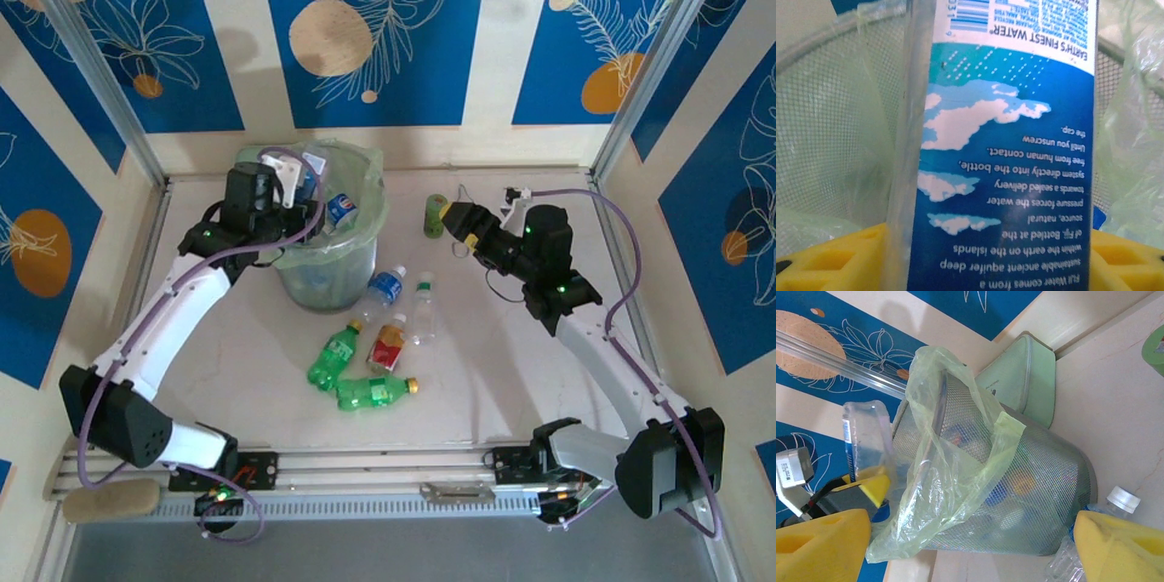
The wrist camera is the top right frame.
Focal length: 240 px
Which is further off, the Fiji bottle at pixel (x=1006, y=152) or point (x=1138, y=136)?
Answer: Point (x=1138, y=136) lies farther out.
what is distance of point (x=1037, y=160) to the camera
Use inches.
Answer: Point (x=1037, y=160) sits about 2 inches away.
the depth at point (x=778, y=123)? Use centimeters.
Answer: Close to 13 centimeters.
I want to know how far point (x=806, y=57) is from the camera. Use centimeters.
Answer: I'd estimate 14 centimeters.
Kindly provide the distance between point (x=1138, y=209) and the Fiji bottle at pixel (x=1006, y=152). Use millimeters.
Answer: Just about 124 millimeters.
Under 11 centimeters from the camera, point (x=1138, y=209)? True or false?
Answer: false
